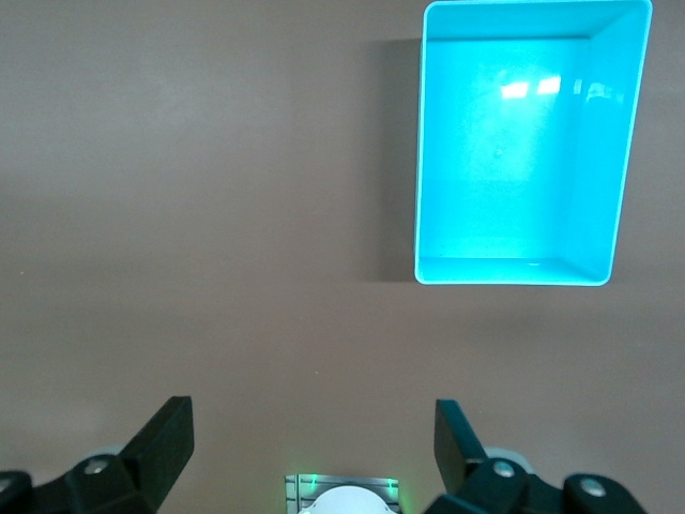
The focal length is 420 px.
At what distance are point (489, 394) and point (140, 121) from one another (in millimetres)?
673

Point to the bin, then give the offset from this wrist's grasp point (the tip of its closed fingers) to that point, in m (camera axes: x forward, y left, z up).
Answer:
(514,270), offset (0.387, -0.236, 0.044)

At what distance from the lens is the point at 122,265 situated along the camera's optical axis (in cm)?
64.2

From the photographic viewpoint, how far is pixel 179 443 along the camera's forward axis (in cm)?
13.8

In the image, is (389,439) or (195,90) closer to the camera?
(195,90)

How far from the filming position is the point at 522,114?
1.842 feet

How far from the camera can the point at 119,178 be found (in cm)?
61.0

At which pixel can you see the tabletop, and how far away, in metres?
(204, 213), 0.616 metres

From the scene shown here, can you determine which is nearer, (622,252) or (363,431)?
(622,252)

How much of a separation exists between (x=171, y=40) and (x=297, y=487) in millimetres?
737

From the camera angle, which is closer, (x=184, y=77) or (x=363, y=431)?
(x=184, y=77)

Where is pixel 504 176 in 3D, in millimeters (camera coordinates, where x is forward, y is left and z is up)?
(583, -225, 116)

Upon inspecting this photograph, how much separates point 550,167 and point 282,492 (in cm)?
68.9

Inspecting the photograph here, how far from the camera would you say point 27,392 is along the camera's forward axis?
70.5cm

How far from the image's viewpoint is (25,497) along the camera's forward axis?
99 millimetres

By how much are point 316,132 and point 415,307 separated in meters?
0.298

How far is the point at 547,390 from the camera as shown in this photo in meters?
0.656

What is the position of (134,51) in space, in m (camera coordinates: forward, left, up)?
(0.568, 0.292, 0.286)

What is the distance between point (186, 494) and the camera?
0.740 m
